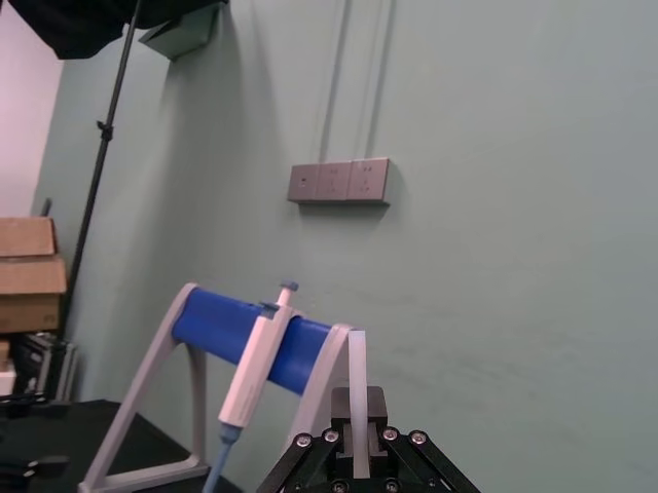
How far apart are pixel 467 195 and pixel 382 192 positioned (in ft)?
0.524

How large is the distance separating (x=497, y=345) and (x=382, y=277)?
246mm

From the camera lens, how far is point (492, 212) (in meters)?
0.695

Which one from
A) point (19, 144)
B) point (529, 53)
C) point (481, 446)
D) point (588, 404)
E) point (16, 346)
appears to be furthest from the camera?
point (19, 144)

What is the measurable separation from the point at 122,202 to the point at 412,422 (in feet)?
4.524

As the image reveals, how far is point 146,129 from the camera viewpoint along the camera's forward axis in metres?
1.552

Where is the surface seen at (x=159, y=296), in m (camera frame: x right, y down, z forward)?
(-0.552, 0.138, 1.288)

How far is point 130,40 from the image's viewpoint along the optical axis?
1158 millimetres

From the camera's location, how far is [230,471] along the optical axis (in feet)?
3.184

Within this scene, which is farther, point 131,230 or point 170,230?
point 131,230

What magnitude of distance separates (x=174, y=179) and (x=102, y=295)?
0.568 meters

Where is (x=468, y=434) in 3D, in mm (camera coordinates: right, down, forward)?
(220, 296, 653)

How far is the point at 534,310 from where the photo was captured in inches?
24.77

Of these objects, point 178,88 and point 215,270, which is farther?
point 178,88

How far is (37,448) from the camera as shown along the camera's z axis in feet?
1.874

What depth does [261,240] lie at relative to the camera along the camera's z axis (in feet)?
3.410

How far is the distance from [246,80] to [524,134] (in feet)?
2.762

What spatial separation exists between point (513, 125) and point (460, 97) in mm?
127

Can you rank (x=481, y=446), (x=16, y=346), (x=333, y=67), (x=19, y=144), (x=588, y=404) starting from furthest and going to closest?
1. (x=19, y=144)
2. (x=16, y=346)
3. (x=333, y=67)
4. (x=481, y=446)
5. (x=588, y=404)

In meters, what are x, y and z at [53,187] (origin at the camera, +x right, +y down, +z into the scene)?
(-1.465, -0.345, 2.106)

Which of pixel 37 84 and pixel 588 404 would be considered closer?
pixel 588 404

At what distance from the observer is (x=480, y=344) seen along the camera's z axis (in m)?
0.668

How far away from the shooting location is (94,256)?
1.644 m
